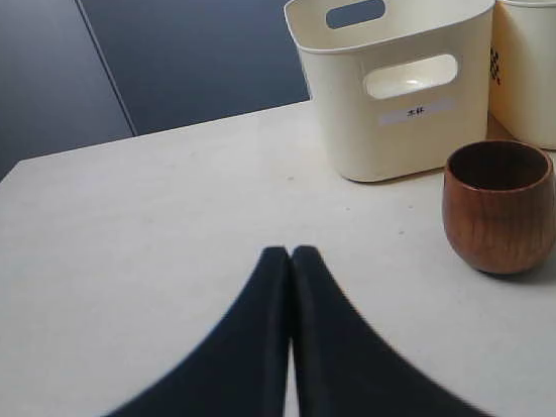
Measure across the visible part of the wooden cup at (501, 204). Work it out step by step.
Real span ~ 10.4 cm
Opposite edges: (501, 139), (501, 277)
Span in the image = 277 - 139 = 138 px
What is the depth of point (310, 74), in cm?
47.7
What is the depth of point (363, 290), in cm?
39.0
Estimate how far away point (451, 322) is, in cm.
34.7
